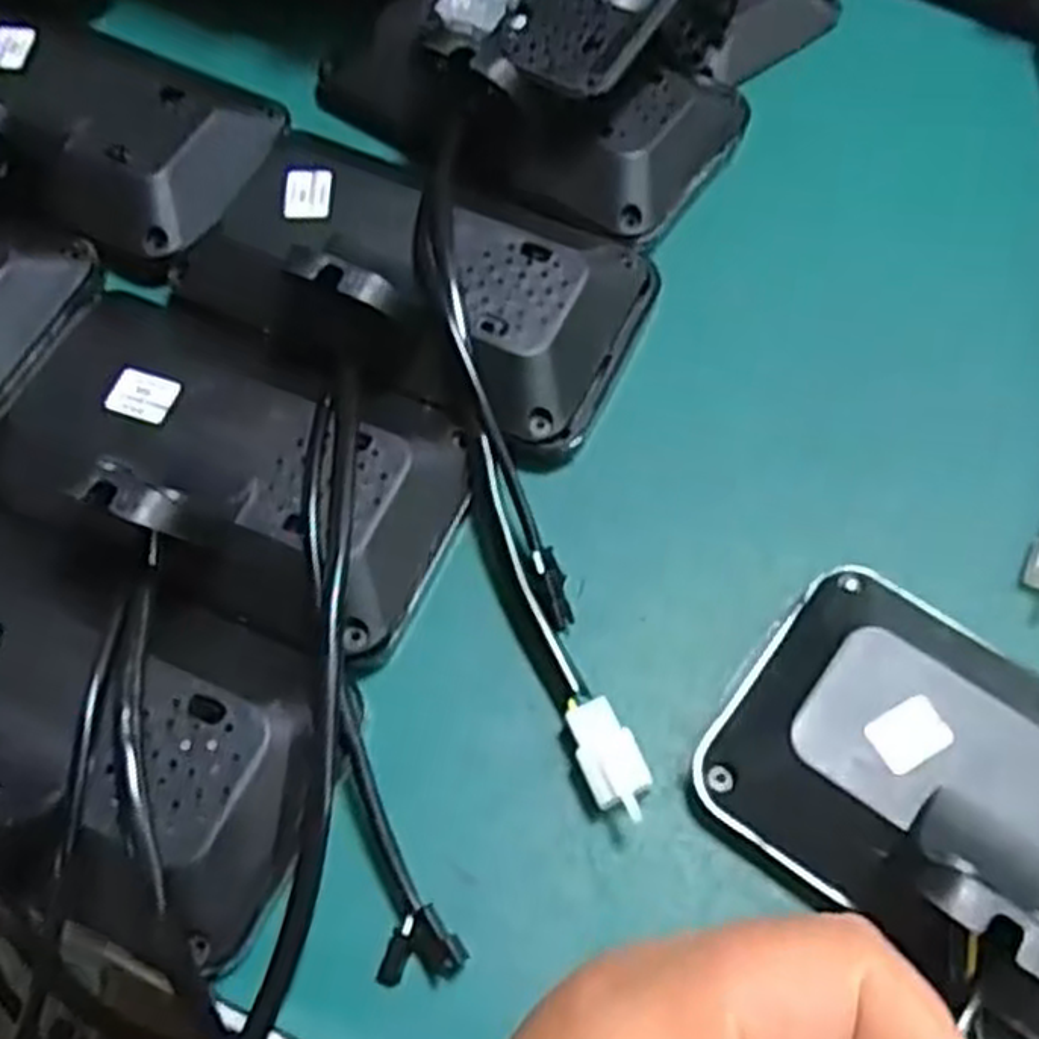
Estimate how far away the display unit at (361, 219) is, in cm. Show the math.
Edges: (238, 194), (616, 375)
Physical size: about 14.4 cm
Size in the image = sqrt((616 - 238)^2 + (375 - 194)^2) = 419 px
Focal length: about 1080 px
Distance = focal length * physical size / size in the image = 1080 * 14.4 / 419 = 37.1 cm
